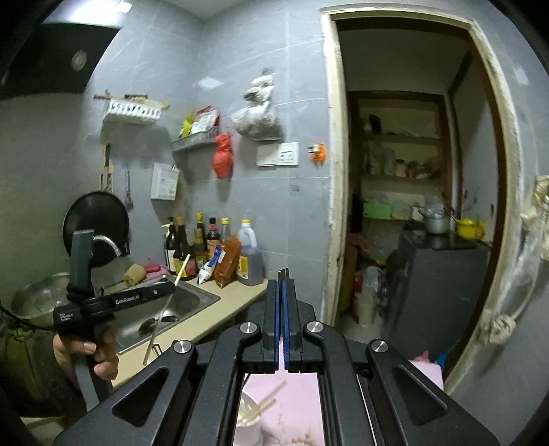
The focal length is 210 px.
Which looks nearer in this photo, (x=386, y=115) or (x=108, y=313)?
(x=108, y=313)

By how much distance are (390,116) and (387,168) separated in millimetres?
534

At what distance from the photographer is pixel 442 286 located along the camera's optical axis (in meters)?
0.822

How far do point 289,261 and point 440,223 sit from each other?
100.8 cm

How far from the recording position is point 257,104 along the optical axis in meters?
0.683

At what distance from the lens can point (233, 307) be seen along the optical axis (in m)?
0.653

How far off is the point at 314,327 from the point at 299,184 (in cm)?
69.9

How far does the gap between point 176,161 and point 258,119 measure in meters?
0.522

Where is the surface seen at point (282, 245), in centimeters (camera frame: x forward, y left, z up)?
(82.0, -2.4, -5.2)

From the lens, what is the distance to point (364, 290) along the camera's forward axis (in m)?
1.537

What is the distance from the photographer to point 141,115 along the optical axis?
0.618m

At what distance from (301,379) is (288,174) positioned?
65.2 cm

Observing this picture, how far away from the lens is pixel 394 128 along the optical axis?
1.572 meters

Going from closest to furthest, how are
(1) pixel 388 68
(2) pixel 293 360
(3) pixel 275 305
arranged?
(2) pixel 293 360
(3) pixel 275 305
(1) pixel 388 68

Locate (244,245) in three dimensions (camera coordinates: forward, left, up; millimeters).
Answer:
(803, 121, -53)

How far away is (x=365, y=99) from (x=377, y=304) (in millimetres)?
1884

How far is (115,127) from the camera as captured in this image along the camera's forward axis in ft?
2.009

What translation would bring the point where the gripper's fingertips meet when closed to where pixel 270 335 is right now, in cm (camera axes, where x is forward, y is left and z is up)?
(-5.3, 0.3, -0.4)

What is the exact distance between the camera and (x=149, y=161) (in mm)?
809

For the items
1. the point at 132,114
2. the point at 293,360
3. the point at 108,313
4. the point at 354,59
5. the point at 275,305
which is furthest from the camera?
the point at 354,59

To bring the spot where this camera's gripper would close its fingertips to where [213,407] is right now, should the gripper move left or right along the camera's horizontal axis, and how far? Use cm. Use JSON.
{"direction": "left", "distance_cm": 1.8}

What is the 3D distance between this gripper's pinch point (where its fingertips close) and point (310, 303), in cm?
73.4

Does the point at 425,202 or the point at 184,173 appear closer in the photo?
the point at 184,173

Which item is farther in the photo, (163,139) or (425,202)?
(425,202)

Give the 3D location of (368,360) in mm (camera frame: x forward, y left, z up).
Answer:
(62, -34, -47)

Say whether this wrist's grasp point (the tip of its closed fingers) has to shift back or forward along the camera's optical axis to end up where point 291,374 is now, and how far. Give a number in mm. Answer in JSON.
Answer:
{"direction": "forward", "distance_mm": 245}

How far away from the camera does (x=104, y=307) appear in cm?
14.1
